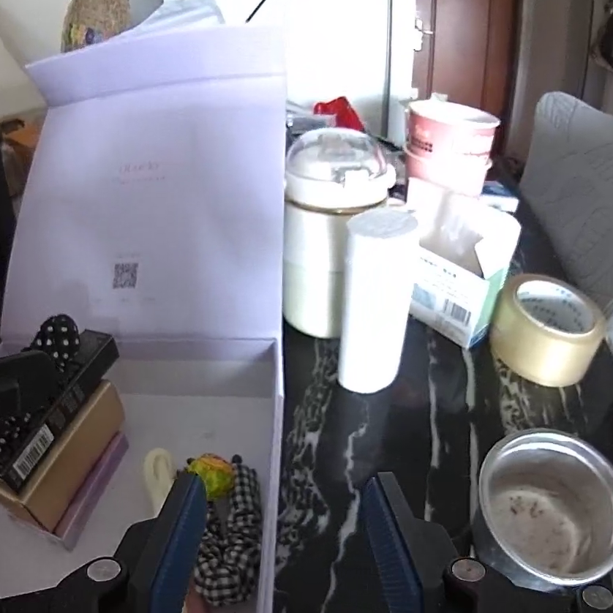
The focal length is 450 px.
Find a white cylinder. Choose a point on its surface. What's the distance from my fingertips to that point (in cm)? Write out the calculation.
Where the fingertips would meet: pixel (289, 488), depth ≈ 12.9 cm
White cylinder: pixel (382, 252), depth ≈ 26.2 cm
Ahead = object depth − fingertip depth = 26.2 − 12.9 = 13.3 cm
Right of the fingertips ≈ 5.7 cm
Down from the fingertips ≈ -10.4 cm
Distance = √(ahead² + right² + down²) = √(13.3² + 5.7² + (-10.4)²) = 17.8 cm
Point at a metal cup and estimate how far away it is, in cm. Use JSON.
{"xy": [553, 516], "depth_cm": 24.8}
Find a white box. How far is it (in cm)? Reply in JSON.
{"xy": [159, 156], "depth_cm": 31.4}
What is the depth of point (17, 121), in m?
0.447
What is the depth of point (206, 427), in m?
0.315
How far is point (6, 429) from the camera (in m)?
0.203
